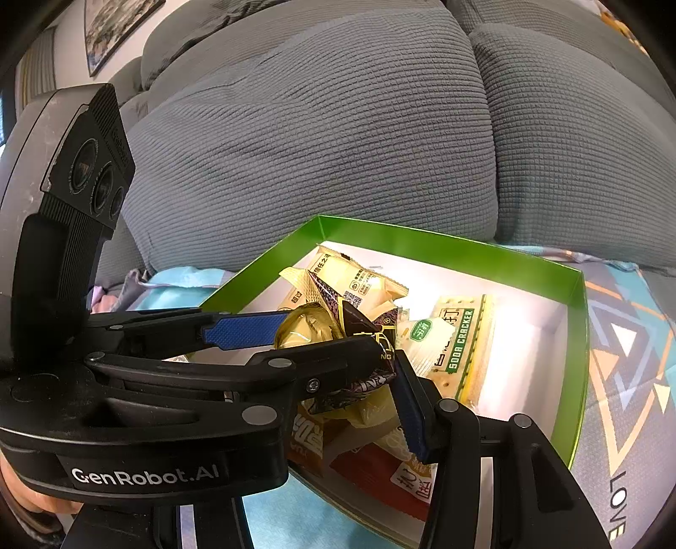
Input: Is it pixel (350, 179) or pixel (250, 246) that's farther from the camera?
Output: Pixel (250, 246)
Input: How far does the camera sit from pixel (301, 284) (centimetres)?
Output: 11.2 cm
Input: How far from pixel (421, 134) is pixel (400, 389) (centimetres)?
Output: 24.5 cm
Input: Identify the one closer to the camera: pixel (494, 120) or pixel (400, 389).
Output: Pixel (400, 389)
